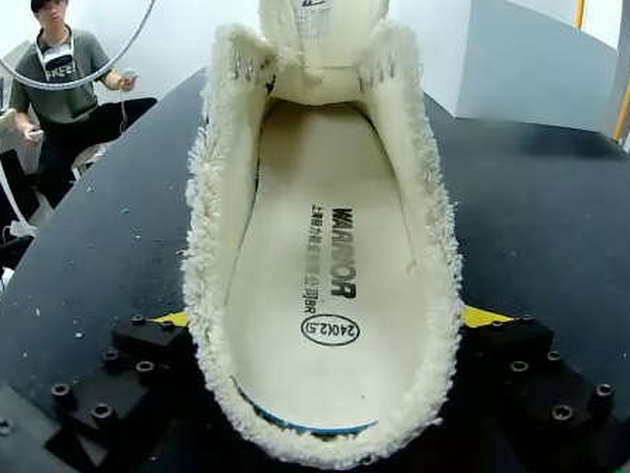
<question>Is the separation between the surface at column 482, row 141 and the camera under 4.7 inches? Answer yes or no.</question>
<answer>No</answer>
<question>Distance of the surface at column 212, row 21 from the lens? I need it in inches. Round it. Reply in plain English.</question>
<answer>Relative to the camera, the surface at column 212, row 21 sits at a depth of 44 inches.</answer>
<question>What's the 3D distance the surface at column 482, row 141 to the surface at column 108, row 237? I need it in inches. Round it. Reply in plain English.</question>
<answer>In the real scene, the surface at column 482, row 141 and the surface at column 108, row 237 are separated by 12 inches, point to point.</answer>
